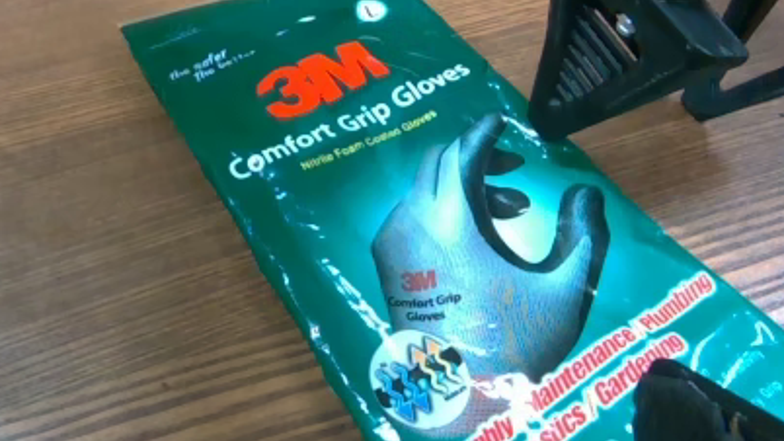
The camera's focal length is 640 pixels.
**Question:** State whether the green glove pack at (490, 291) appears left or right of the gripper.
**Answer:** Right.

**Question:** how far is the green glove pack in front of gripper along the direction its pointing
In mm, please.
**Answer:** ~105 mm.

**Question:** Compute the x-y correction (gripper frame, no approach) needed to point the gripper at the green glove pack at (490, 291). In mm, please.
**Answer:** 61 mm to the right, 59 mm down.

